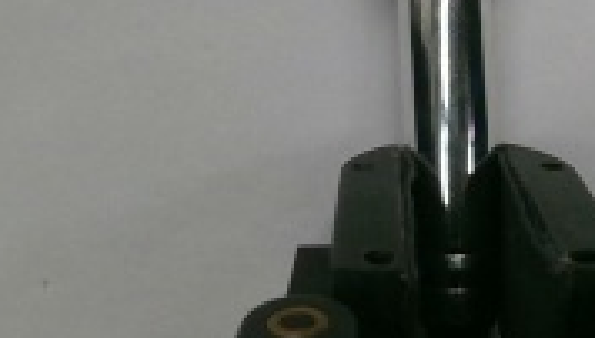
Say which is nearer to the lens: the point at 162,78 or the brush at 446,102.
the brush at 446,102

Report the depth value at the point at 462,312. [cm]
8.6 centimeters

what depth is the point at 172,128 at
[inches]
4.6 inches

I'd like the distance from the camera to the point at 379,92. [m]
0.113 meters

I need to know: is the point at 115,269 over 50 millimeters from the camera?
yes

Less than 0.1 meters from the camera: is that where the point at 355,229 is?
yes

